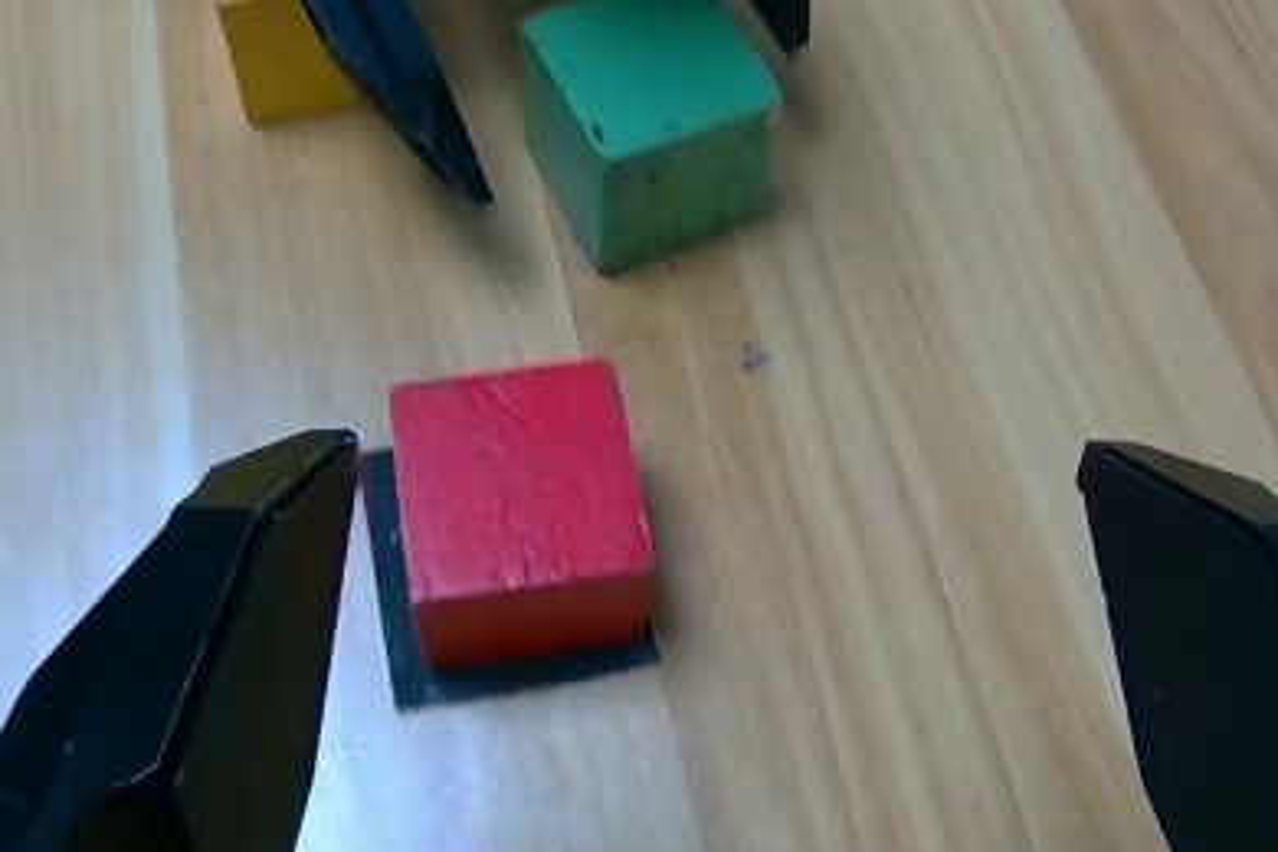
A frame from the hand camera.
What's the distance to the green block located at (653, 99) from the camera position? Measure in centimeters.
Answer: It's roughly 26 cm from the lens.
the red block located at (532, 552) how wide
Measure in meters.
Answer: 0.04 m, roughly.
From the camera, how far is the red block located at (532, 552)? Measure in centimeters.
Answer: About 22 cm from the camera.
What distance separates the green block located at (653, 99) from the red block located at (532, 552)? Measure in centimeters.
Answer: It comes to 10 cm.
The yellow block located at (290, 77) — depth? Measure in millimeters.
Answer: Close to 286 mm.
